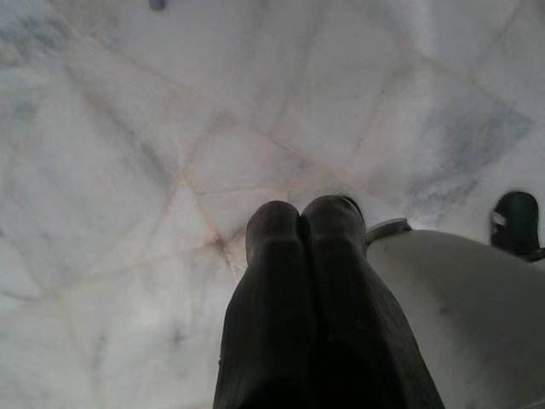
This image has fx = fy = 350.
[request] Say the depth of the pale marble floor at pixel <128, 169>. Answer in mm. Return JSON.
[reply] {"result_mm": 612}
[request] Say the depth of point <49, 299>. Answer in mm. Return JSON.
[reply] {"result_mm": 655}
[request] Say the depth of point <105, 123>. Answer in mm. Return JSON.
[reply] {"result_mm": 602}
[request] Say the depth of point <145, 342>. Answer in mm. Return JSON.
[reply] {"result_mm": 650}
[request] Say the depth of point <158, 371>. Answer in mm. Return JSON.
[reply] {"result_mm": 655}
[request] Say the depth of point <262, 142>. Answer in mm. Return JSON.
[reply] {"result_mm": 588}
